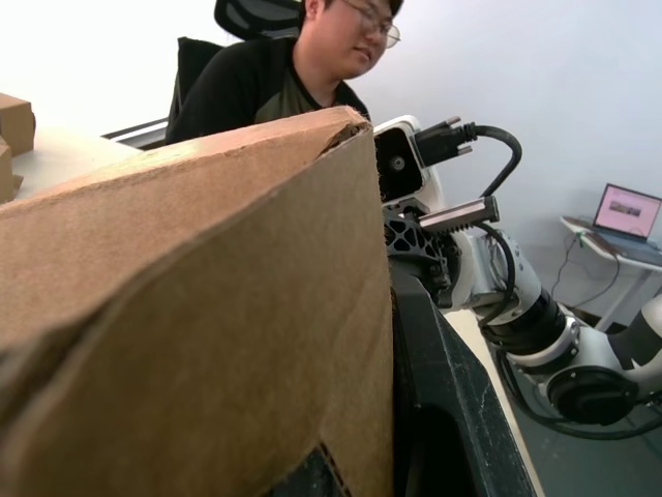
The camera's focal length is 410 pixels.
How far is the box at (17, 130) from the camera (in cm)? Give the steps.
Physical size ≈ 8.9 cm
Edge pixels: (17, 98), (17, 154)
Size in pixels = 154 - 98 = 56 px
Depth = focal length × physical size / size in pixels = 410 × 8.9 / 56 = 65.2 cm
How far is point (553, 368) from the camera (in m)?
0.330
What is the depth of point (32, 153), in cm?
70.0
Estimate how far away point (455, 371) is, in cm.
6.3
